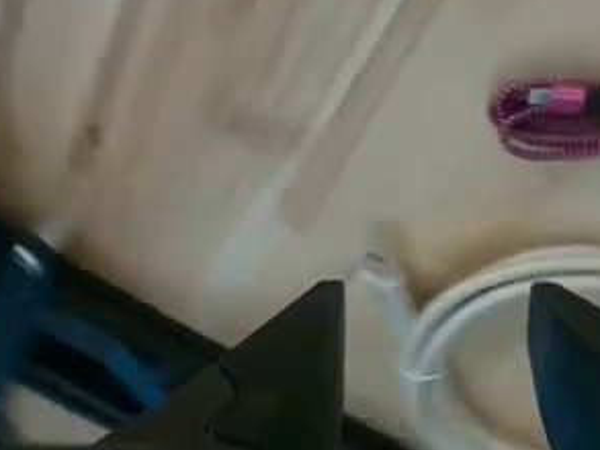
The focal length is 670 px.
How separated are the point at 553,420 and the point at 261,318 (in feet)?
0.78

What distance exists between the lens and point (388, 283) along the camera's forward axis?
0.29 metres

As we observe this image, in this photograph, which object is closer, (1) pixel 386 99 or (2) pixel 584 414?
(2) pixel 584 414

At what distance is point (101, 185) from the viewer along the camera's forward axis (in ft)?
0.97

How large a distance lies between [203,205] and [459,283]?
11.5cm

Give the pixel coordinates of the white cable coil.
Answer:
[443, 410]

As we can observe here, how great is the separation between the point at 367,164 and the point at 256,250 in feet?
0.22

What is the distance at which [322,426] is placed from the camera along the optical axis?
0.289 feet

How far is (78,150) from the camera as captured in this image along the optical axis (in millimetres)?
290

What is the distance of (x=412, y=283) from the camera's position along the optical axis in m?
0.29

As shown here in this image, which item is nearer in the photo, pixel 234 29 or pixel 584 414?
pixel 584 414

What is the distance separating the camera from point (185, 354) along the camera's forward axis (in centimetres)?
32.7

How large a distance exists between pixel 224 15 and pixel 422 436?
0.715 ft

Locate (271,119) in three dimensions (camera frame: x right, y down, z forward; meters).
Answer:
(-0.011, -0.042, 0.262)

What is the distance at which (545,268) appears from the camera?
0.882 feet

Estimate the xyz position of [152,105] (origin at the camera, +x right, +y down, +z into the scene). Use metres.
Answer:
(-0.058, -0.048, 0.270)

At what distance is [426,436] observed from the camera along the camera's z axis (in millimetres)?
322

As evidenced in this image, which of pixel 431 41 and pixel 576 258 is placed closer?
pixel 431 41
